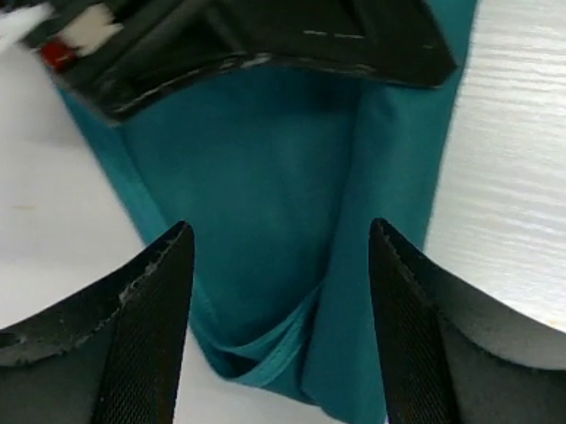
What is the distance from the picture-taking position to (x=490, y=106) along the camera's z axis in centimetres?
20.7

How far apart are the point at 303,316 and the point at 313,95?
85mm

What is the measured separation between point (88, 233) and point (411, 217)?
0.444 ft

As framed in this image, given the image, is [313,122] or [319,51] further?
[313,122]

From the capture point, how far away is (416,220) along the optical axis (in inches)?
8.17

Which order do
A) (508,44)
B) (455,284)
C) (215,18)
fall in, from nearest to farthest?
(455,284)
(215,18)
(508,44)

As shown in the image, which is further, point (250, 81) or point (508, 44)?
point (250, 81)

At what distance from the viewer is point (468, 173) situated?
0.210 metres

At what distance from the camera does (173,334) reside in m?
0.125

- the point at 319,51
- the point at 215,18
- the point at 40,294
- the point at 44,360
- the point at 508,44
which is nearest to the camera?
the point at 44,360

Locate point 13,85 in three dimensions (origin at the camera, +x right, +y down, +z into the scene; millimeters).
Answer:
(-120, -57, 251)

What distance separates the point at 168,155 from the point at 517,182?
13.6cm

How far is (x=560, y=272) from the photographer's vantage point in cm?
20.5

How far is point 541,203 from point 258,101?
113mm

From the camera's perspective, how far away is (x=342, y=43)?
0.164m

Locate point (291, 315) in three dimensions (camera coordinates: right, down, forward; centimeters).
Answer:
(0.3, 3.9, 22.5)

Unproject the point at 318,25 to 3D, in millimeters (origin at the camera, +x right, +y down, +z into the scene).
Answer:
(10, -52, 157)

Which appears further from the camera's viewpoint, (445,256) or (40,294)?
(40,294)

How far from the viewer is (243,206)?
9.06 inches

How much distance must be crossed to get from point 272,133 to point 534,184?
3.90 inches

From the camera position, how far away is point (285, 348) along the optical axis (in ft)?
0.733

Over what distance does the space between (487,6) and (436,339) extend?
16.3cm

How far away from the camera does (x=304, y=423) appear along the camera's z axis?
229 mm
